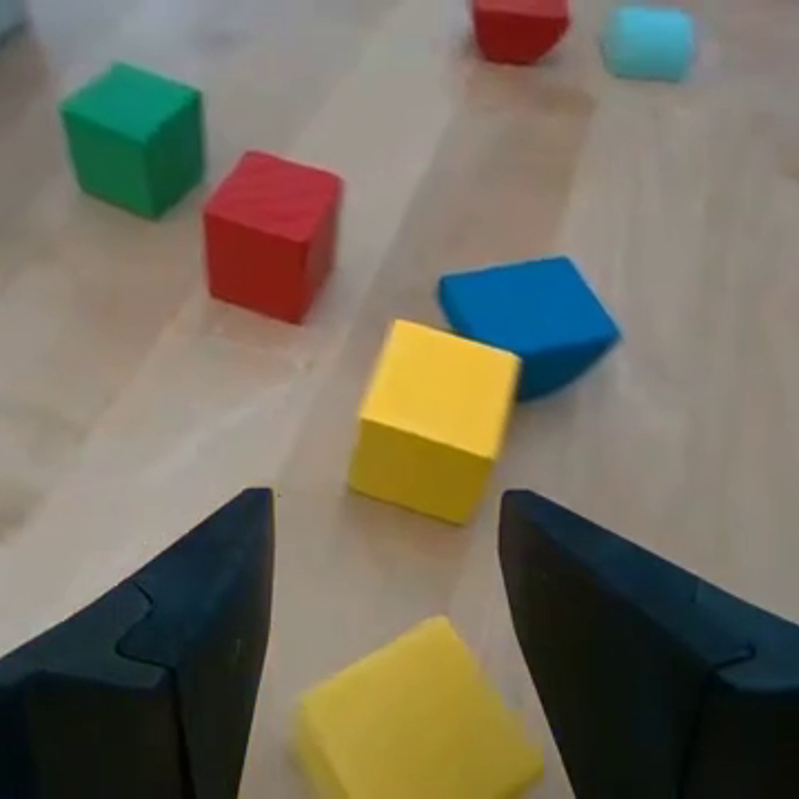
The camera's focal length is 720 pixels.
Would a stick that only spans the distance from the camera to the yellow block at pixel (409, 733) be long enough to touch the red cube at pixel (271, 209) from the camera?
No

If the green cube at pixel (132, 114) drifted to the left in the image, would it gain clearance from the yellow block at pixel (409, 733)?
Yes

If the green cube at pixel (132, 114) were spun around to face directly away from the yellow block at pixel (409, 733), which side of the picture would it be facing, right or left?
Left

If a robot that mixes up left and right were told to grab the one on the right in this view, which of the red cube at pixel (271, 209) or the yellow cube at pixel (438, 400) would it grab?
The red cube

